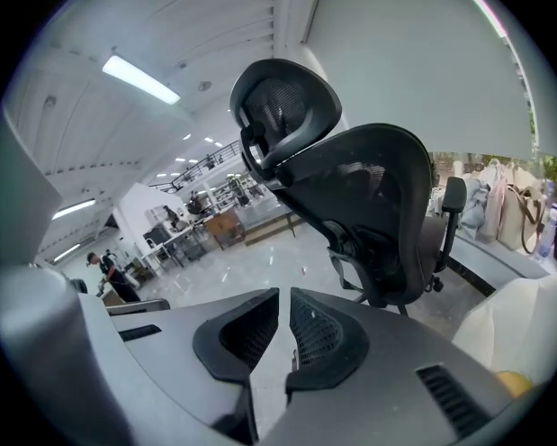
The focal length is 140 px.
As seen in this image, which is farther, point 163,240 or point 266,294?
point 163,240

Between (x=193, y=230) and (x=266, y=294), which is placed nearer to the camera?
(x=266, y=294)

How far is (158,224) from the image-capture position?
2.979 metres

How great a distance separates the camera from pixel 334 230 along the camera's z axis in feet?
1.763

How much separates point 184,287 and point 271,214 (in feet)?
7.140

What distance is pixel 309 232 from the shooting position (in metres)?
1.923

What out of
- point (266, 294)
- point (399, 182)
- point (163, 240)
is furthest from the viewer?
point (163, 240)

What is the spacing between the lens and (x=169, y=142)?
236.8cm

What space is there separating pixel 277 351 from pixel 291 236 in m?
1.522

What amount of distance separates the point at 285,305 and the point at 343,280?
26.64 inches

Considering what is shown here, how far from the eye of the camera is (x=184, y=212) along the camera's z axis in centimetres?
347.8

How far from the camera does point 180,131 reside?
226.5cm

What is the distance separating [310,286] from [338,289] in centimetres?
24.5

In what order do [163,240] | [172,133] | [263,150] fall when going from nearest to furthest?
1. [263,150]
2. [172,133]
3. [163,240]

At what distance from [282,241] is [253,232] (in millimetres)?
839

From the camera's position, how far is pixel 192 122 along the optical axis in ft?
7.287

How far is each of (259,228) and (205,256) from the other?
5.001ft

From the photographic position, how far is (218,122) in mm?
2486

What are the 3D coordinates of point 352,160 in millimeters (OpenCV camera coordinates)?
(88, -75, 142)

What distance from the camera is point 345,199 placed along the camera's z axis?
0.322 metres

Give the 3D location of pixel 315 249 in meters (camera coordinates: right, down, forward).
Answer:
(0.428, 0.304, 1.527)

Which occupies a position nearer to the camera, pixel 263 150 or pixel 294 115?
pixel 294 115

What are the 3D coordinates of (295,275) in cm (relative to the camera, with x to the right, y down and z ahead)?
(16.8, 52.1, 129.4)
